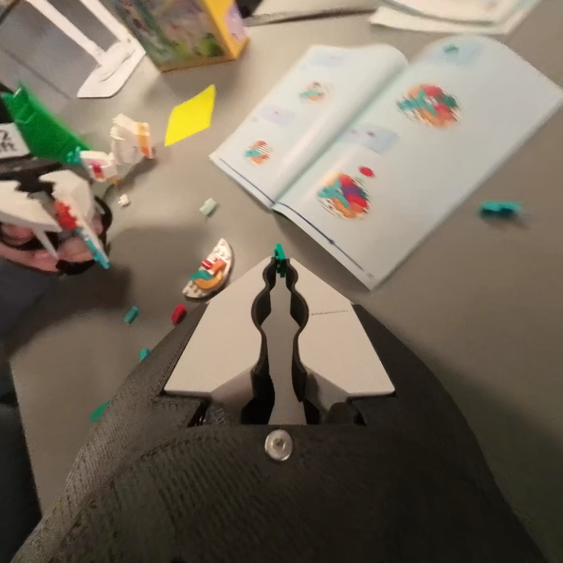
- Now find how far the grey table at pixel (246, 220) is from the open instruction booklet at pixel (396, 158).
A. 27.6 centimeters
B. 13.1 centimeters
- B
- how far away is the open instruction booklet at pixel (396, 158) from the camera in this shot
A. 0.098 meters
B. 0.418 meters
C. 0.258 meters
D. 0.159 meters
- D
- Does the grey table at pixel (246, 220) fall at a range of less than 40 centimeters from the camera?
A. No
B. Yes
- B
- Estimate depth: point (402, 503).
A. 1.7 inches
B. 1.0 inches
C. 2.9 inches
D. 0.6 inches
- A
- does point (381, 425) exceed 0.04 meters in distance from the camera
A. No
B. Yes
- B
